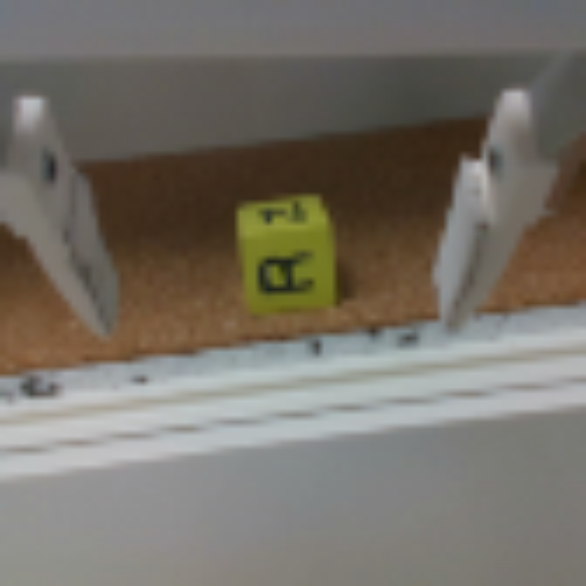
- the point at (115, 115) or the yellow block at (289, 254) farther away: point at (115, 115)
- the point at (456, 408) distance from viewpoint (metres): 0.232
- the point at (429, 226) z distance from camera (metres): 0.348
